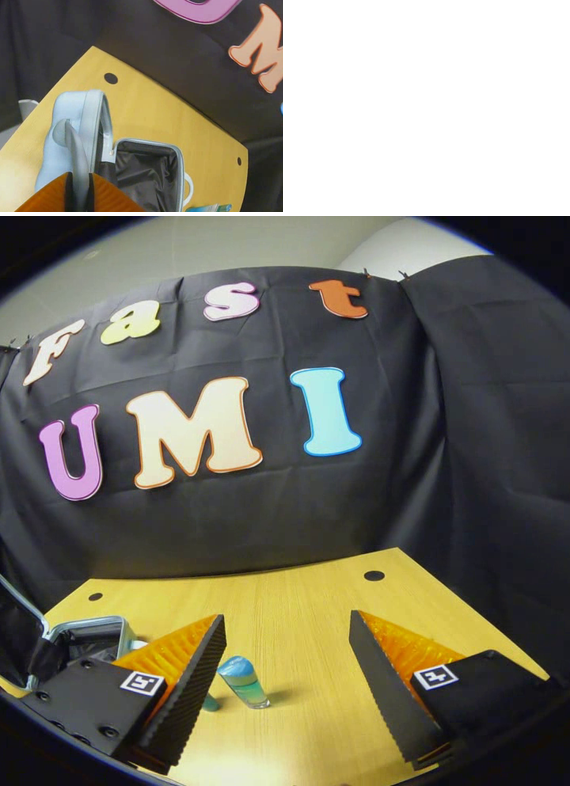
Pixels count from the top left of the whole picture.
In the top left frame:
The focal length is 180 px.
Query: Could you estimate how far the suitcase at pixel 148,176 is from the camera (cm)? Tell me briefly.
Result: Around 46.4 cm.
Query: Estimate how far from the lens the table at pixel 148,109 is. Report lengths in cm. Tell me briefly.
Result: Roughly 62.9 cm.
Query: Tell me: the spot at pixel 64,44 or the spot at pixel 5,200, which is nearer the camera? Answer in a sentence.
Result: The nearer one is the spot at pixel 5,200.
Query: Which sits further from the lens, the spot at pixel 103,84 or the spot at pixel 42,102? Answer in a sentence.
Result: That would be the spot at pixel 103,84.
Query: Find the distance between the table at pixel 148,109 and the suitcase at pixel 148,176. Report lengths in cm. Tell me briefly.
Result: About 27.0 cm apart.
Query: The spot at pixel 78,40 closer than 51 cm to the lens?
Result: no
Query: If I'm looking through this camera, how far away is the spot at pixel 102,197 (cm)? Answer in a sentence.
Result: It's about 9.7 cm away.
